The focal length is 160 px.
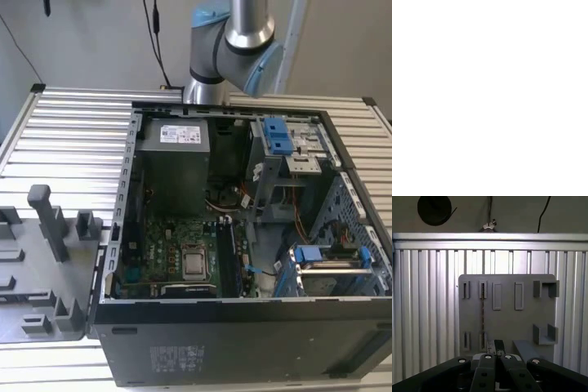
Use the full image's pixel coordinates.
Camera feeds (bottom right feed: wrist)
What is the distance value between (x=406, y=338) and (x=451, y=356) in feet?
0.357

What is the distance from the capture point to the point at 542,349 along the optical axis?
0.359 m

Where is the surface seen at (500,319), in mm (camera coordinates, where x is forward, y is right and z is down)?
(349, 23, 54)

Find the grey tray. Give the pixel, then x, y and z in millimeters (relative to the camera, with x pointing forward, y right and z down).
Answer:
(507, 319), at (350, 37, 54)

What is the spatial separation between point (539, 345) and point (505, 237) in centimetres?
24.5

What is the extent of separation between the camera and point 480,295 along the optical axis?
1.104ft

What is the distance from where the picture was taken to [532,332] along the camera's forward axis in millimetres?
354

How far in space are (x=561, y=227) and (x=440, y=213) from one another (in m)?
0.848

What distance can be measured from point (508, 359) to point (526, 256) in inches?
10.98

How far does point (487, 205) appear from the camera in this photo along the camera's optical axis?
1129 mm

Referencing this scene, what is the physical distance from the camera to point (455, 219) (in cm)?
112.7

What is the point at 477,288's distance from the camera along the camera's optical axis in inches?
13.45

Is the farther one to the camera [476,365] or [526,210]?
[526,210]

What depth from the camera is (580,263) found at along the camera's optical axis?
1.180 ft

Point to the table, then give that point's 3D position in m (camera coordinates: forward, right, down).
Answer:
(420, 302), at (0.348, -0.155, 0.019)

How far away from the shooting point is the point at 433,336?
0.351 metres

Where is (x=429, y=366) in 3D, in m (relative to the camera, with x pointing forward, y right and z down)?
(0.345, -0.135, 0.161)

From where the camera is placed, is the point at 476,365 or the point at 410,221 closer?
the point at 476,365

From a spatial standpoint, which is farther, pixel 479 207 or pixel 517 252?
pixel 479 207
